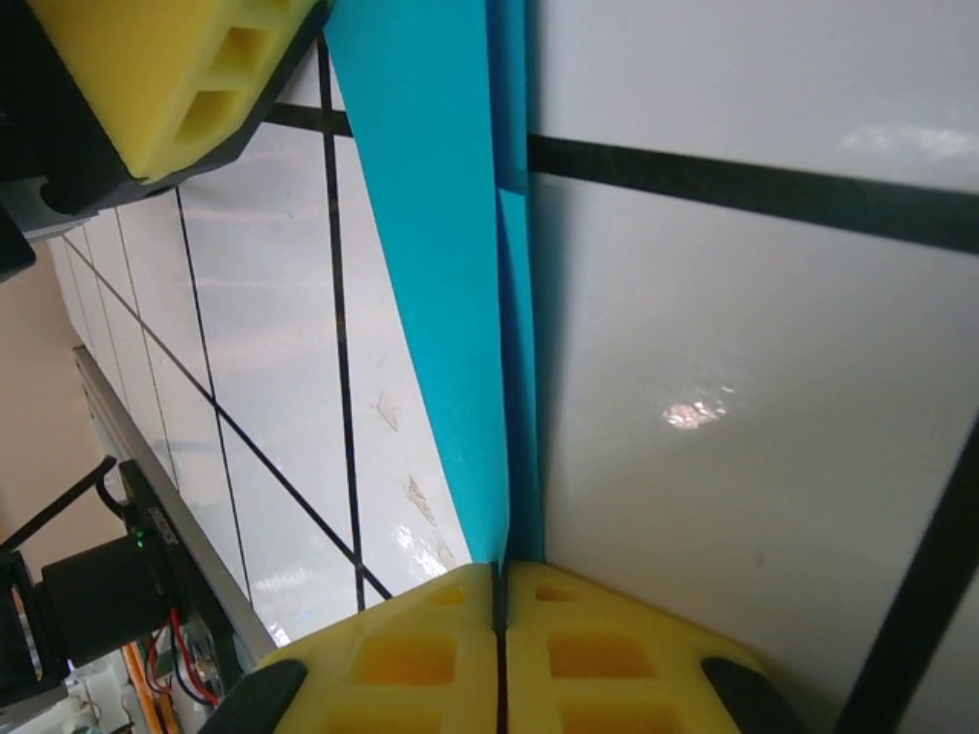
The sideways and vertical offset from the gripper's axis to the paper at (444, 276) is 0.8 centimetres to the left and 4.6 centimetres up.
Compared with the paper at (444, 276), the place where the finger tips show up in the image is lower.
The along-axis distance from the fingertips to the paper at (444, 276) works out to 1.5 centimetres.
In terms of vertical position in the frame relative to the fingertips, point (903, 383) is further up.
